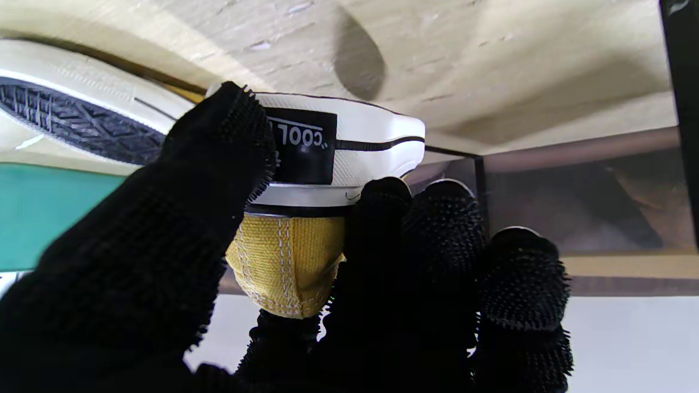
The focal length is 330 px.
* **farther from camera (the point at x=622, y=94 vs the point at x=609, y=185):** the point at x=609, y=185
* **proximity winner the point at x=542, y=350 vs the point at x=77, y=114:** the point at x=542, y=350
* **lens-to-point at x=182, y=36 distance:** 215 millimetres
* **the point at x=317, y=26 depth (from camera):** 217 millimetres
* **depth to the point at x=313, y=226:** 111 millimetres
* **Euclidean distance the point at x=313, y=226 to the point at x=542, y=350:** 77 millimetres
